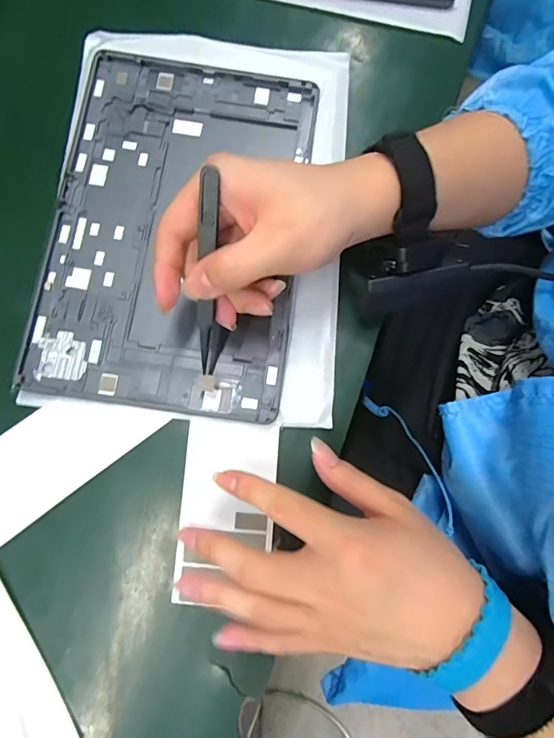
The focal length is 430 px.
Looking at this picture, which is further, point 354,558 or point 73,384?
point 73,384

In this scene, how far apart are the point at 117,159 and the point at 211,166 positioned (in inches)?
5.47

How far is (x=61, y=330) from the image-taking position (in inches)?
11.05

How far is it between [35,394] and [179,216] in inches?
5.77

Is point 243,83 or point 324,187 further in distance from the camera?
point 243,83

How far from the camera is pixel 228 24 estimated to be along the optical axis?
1.166 feet

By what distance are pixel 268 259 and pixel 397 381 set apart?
0.797 feet

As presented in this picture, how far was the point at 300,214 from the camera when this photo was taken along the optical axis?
217mm

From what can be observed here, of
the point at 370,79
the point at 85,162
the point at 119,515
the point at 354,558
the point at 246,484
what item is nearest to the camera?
the point at 354,558

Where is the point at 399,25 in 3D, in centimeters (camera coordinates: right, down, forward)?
(9.7, -27.2, 35.1)

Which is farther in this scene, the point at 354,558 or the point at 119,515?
the point at 119,515

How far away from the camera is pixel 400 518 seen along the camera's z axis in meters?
0.229

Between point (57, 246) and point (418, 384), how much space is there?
12.75 inches

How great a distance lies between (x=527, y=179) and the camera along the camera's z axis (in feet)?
0.906

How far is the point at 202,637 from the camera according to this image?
252mm

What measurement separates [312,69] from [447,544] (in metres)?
0.344

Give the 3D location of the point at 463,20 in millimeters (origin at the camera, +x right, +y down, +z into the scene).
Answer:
(147, -275, 352)

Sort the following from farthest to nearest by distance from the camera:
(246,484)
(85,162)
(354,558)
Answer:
(85,162) > (246,484) > (354,558)

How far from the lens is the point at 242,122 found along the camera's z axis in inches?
12.77

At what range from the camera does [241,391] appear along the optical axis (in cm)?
27.9

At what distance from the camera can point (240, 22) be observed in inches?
13.92

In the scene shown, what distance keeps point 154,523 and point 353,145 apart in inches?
11.99

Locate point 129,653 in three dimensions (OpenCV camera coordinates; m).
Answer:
(-0.087, 0.167, 0.249)
